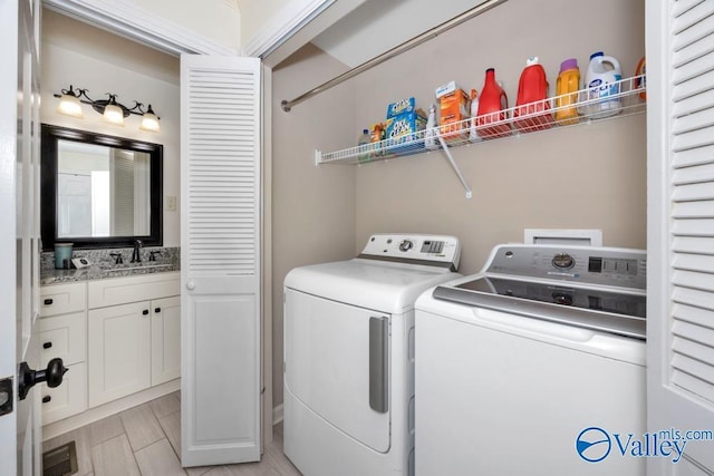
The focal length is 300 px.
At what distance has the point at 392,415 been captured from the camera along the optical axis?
1146 millimetres

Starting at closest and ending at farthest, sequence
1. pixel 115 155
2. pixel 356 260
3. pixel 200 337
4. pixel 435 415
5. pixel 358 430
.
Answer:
pixel 435 415
pixel 358 430
pixel 200 337
pixel 356 260
pixel 115 155

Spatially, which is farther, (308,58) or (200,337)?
(308,58)

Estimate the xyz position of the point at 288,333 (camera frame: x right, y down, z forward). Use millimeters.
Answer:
(-370, 518, 1597)

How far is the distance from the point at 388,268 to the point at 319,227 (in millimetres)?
722

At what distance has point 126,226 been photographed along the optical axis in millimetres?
2578

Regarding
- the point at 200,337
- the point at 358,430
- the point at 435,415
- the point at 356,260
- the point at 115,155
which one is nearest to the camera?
the point at 435,415

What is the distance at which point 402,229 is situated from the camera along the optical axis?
2.08m

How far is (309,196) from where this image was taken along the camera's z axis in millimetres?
2131

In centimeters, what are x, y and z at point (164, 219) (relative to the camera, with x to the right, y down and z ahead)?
(-178, -18, 273)

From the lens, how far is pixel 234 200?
164cm

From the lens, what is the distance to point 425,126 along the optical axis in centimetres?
180

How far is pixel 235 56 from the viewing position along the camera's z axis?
1.74 m

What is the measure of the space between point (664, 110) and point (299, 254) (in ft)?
6.03

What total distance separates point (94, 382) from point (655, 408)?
2869 mm

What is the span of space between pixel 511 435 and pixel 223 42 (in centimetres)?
226

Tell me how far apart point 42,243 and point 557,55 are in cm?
350

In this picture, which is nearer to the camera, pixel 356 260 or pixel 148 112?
pixel 356 260

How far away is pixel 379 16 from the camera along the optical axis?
1.85 m

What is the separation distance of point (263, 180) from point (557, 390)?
168 centimetres

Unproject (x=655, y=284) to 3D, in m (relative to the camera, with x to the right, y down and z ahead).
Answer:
(0.64, 0.10, 0.63)

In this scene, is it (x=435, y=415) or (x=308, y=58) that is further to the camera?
(x=308, y=58)

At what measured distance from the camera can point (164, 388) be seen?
7.79 feet
